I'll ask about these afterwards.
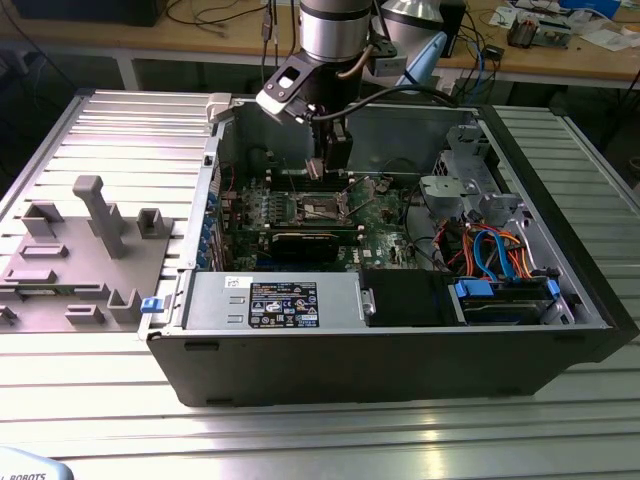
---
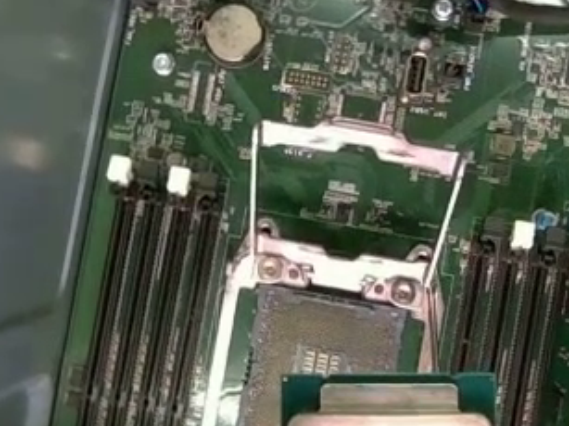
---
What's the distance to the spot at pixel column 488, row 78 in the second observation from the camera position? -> 10.0 inches
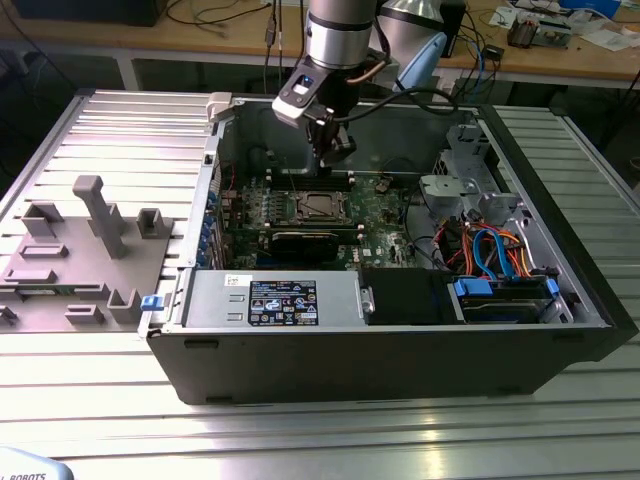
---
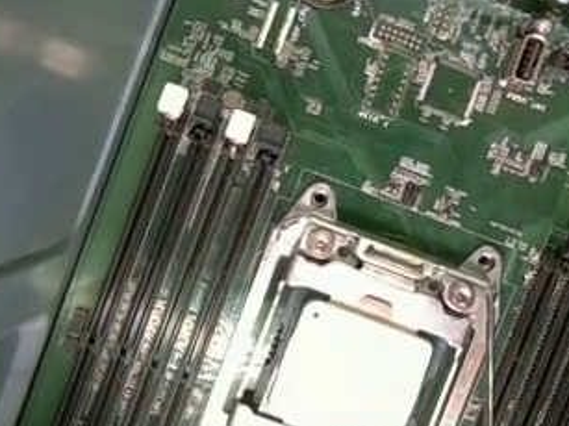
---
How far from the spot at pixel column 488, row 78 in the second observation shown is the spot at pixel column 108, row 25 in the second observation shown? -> 5.3 inches
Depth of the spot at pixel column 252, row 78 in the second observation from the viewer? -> 10.3 inches
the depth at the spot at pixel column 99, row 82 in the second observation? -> 10.2 inches
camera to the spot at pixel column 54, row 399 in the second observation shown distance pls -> 10.6 inches
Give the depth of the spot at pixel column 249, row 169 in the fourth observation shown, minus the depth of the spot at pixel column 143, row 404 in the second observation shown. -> -1.4 inches
